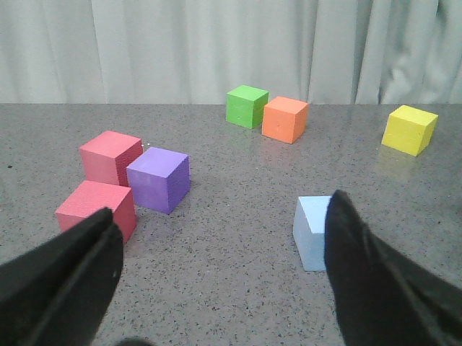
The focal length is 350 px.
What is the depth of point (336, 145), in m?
0.637
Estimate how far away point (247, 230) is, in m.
0.449
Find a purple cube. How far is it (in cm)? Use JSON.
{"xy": [159, 182], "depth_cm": 44.5}
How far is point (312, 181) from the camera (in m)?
0.543
